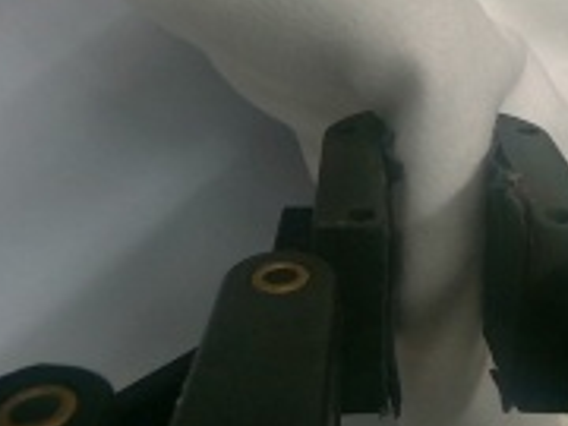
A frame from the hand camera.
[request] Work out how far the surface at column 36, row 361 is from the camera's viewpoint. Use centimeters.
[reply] 13.4
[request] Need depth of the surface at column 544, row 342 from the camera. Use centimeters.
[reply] 7.3
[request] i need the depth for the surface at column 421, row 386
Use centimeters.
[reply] 9.2
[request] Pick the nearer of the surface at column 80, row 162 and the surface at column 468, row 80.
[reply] surface at column 468, row 80
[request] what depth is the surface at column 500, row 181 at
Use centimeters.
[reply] 8.4
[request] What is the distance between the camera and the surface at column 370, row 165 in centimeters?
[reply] 8.5
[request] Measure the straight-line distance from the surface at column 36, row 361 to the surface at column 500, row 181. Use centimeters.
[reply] 9.3
